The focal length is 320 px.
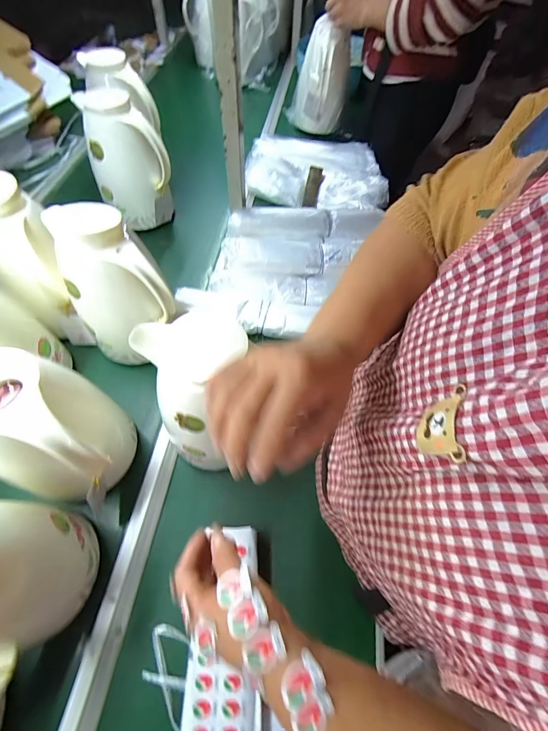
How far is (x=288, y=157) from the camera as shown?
3.278 feet

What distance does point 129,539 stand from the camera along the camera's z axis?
472 mm

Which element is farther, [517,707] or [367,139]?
[367,139]

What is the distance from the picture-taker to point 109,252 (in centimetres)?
44.0

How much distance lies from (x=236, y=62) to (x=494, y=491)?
2.208 ft

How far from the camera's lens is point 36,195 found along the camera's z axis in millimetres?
841

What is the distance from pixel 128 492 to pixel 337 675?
42.2 cm

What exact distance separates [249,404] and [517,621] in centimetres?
17.8

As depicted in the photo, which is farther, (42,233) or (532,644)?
(42,233)

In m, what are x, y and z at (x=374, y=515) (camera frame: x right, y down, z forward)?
(0.085, 0.127, 0.274)

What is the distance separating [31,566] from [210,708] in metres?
0.258

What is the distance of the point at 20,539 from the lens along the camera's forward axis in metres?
0.338

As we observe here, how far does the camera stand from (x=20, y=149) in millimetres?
920

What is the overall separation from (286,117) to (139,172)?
28.72 inches

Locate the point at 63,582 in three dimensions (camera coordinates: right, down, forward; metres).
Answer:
(-0.253, 0.261, 0.389)

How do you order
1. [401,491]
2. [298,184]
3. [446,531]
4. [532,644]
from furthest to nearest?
[298,184] → [401,491] → [446,531] → [532,644]

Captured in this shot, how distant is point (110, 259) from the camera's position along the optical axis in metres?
0.440

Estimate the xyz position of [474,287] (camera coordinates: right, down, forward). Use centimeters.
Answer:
(13.6, -5.3, 22.0)

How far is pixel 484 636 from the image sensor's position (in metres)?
0.168

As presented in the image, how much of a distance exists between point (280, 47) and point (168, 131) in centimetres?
65.7

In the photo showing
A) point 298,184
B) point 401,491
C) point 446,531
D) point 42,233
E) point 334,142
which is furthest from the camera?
point 334,142

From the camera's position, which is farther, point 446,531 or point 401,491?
point 401,491

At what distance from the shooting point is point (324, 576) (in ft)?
1.695
